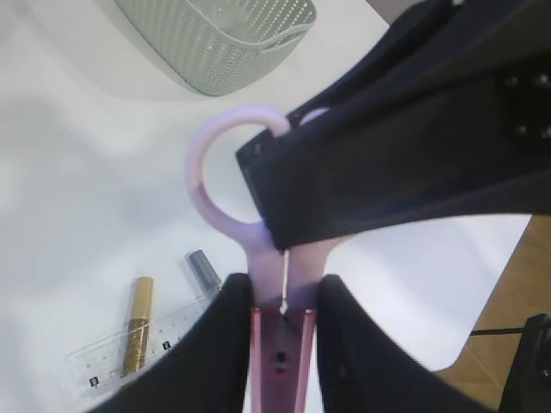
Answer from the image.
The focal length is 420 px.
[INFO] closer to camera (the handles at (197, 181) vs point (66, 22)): The handles at (197, 181)
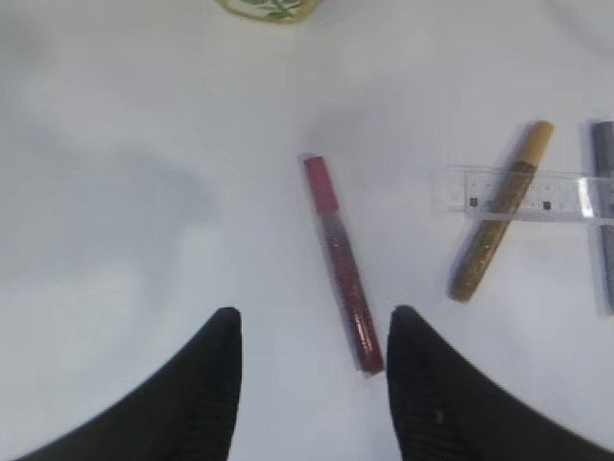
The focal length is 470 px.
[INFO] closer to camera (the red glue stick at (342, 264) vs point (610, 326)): The red glue stick at (342, 264)
